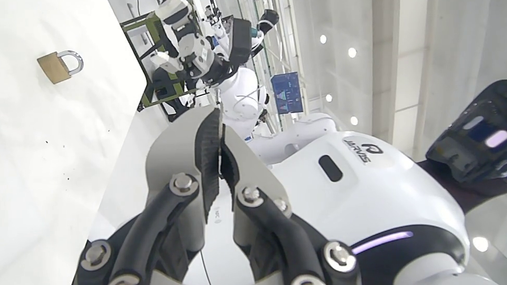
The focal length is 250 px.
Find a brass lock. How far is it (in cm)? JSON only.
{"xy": [57, 72], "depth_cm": 38.7}
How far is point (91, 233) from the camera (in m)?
0.732
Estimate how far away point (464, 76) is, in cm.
307.9
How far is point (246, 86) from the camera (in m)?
0.504
